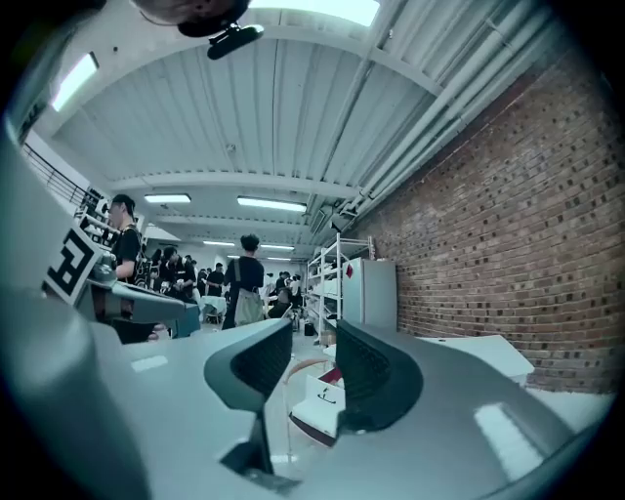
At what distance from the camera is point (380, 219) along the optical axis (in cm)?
214.7

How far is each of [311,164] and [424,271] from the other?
1979mm

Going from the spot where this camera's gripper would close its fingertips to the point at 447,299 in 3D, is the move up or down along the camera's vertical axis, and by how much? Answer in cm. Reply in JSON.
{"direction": "down", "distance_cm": 42.3}

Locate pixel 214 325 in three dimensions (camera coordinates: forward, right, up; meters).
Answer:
(2.733, -2.310, -1.824)

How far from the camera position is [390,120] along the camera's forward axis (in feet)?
3.922

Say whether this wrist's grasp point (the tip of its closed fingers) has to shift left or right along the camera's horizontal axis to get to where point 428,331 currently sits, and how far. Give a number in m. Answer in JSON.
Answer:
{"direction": "right", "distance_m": 1.132}

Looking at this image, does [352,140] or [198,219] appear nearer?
[352,140]

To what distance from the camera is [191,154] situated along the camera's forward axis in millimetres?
1537

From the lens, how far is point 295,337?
282.7 centimetres

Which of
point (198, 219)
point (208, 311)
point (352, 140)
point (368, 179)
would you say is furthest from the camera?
point (198, 219)

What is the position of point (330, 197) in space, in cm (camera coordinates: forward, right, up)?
(277.8, 29.7, 94.5)

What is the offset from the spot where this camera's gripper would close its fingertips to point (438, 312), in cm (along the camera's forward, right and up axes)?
(96.2, 116.5, -56.6)

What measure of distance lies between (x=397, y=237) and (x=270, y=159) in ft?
6.674

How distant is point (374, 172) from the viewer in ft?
6.589

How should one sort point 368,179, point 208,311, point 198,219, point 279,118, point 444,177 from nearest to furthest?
point 444,177
point 279,118
point 368,179
point 208,311
point 198,219

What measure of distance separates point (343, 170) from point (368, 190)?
51.3 cm

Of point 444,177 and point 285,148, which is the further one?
point 285,148

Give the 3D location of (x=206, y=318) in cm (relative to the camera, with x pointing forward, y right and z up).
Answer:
(287.6, -264.1, -176.9)

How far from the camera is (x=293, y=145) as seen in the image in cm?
161.9

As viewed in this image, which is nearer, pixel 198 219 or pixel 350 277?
pixel 350 277

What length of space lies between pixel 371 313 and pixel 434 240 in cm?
100.4

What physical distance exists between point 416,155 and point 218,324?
4.664 meters

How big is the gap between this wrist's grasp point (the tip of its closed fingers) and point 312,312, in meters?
3.590

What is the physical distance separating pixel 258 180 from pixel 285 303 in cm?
198.6

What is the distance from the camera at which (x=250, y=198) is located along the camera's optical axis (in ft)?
7.147

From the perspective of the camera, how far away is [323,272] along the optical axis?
9.198ft

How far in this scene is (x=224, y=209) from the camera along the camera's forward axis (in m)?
3.169
